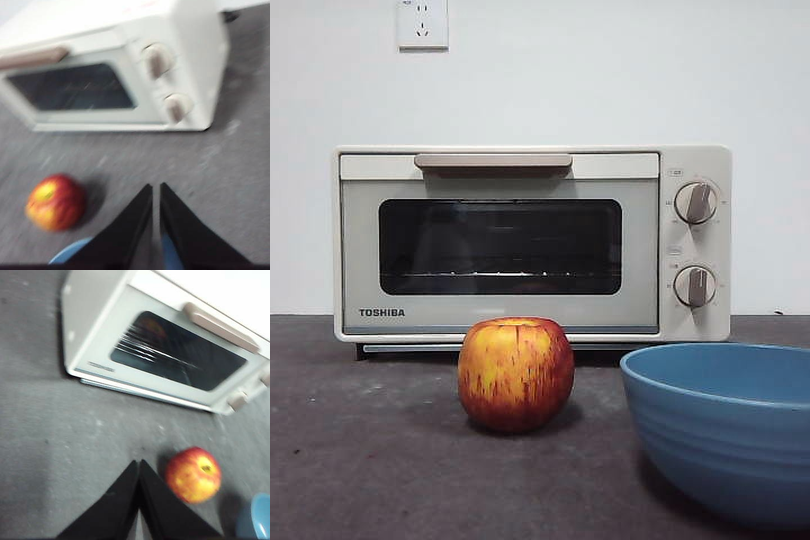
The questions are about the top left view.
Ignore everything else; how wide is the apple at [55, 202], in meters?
Around 0.07 meters
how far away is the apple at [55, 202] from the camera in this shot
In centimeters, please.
Around 34 centimeters
